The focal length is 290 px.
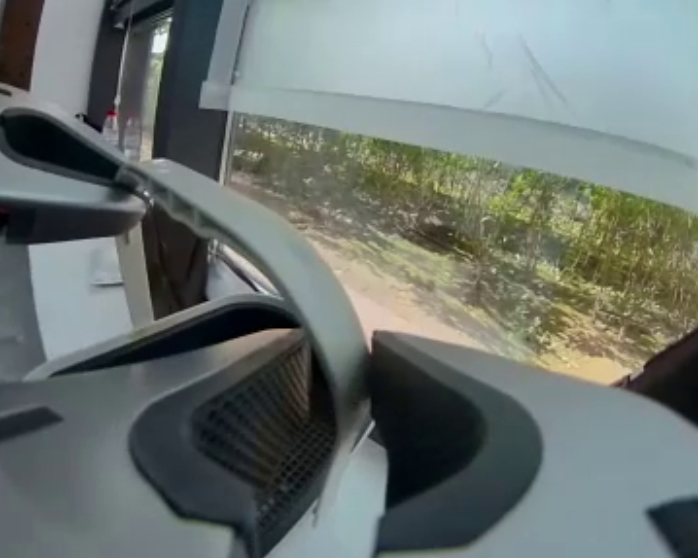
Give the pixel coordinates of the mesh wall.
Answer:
(249, 426)

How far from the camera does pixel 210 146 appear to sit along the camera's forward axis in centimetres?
48.2

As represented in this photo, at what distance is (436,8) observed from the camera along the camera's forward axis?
0.23 m

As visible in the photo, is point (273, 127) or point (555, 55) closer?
point (555, 55)

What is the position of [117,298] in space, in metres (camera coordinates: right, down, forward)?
(-0.418, 0.059, 0.468)

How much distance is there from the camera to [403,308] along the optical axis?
419 millimetres

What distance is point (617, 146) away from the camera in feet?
0.63

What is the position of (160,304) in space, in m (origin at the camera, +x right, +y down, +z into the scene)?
(-0.298, 0.054, 0.434)

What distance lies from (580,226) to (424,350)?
0.28m

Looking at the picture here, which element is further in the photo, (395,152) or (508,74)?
(395,152)

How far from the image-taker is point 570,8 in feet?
0.52

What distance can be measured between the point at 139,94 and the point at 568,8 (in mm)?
1280

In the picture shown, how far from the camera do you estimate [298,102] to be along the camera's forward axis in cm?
36.8

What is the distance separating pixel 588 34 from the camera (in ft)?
0.53

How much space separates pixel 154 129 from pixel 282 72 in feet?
0.88

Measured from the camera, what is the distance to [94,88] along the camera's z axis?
0.78 metres

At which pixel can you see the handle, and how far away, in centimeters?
(279, 255), 10.1 centimeters

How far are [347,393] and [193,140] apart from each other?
52.2 centimetres

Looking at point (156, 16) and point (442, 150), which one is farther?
point (156, 16)
